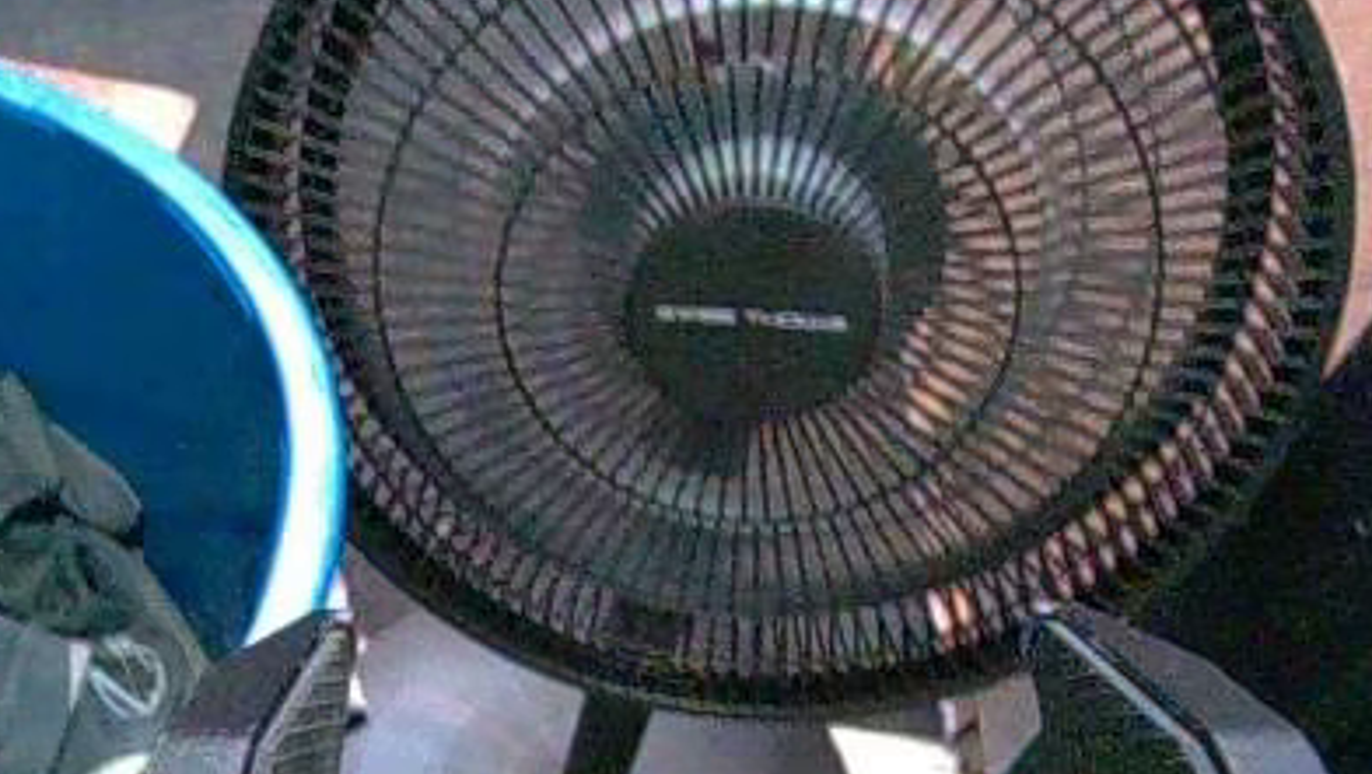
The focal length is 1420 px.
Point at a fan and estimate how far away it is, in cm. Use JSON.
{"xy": [796, 162], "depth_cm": 42.8}
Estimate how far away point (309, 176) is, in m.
0.447
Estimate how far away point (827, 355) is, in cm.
45.7
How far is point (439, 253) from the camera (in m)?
0.458
